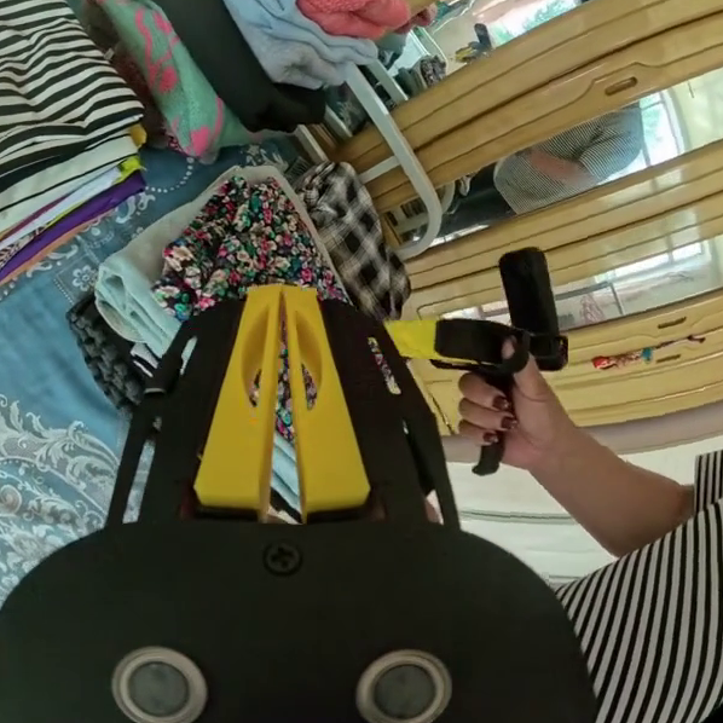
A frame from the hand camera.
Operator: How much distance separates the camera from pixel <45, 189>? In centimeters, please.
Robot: about 26.5 cm
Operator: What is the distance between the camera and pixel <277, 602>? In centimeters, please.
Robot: about 4.7 cm
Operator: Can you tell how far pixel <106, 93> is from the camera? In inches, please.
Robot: about 10.4 in
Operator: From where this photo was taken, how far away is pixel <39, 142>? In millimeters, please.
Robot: about 220 mm
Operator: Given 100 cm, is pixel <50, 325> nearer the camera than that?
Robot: yes
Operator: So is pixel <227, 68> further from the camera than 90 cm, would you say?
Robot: no
